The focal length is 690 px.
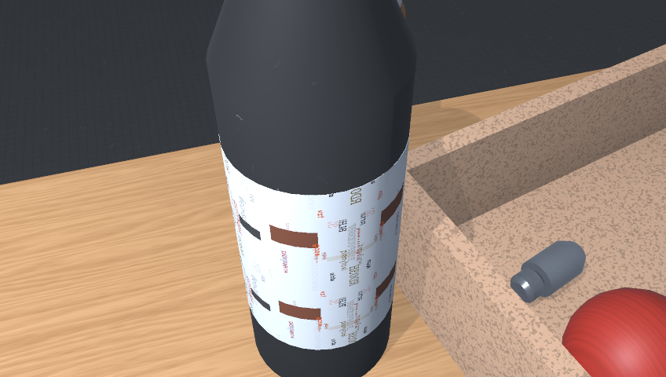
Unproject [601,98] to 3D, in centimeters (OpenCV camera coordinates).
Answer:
(16.2, -5.4, 41.6)

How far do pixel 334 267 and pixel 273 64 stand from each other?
99mm

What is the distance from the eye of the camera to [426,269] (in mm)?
357

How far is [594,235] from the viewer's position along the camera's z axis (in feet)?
1.389

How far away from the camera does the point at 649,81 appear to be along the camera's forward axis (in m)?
0.432

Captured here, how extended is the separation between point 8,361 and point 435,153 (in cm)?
25.7

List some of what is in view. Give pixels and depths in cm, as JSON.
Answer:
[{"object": "plug", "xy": [549, 270], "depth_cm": 37.9}]

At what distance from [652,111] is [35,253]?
41.0cm

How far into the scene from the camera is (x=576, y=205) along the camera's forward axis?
44.0 centimetres

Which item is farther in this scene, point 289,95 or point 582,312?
point 582,312

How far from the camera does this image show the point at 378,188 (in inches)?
10.21

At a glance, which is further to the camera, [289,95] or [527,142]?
[527,142]

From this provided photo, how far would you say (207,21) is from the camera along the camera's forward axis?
2.233 metres

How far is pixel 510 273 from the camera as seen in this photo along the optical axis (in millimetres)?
404

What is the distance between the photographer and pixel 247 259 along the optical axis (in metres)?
0.303

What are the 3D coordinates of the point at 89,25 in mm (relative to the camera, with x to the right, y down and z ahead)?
(-787, -528, 2223)

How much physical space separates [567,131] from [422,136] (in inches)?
4.14

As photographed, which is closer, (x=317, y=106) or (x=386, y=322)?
(x=317, y=106)
